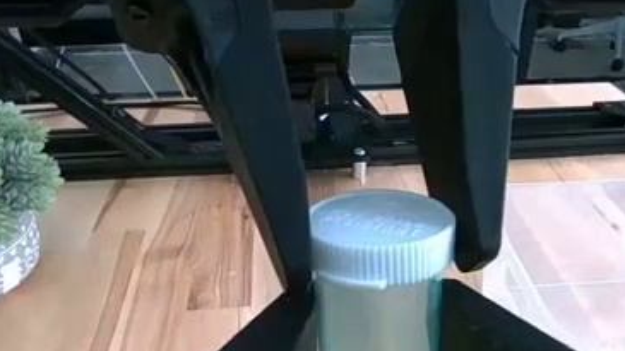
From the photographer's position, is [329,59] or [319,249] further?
[329,59]

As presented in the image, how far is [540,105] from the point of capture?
60.7 cm

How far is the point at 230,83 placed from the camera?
0.090 m

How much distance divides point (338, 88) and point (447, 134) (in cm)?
43.2

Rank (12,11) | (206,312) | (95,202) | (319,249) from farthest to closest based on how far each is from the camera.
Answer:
(95,202) → (206,312) → (12,11) → (319,249)

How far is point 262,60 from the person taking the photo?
3.57 inches

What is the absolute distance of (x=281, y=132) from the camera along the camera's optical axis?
0.091 meters

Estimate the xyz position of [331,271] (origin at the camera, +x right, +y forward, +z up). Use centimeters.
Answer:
(0.3, 9.5, -1.7)

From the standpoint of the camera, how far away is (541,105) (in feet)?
1.990

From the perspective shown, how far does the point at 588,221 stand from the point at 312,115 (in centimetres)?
25.0

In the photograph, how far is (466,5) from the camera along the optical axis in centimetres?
8.9

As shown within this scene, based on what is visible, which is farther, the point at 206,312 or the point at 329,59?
the point at 329,59

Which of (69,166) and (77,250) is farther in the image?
(69,166)

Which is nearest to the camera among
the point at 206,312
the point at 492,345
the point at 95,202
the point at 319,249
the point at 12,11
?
the point at 492,345

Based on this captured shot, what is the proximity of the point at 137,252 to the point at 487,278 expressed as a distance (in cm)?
25.7

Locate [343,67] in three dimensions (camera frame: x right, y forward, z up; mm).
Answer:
(29, 518, 99)

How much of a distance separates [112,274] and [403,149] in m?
0.277

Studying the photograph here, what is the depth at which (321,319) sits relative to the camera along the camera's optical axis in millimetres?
101

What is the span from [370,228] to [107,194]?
436 mm

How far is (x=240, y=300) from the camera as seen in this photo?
0.372 metres

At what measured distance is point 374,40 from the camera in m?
3.228

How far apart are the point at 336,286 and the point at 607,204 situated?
437 millimetres

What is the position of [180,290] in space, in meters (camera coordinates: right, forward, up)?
(-0.091, 0.382, -0.080)
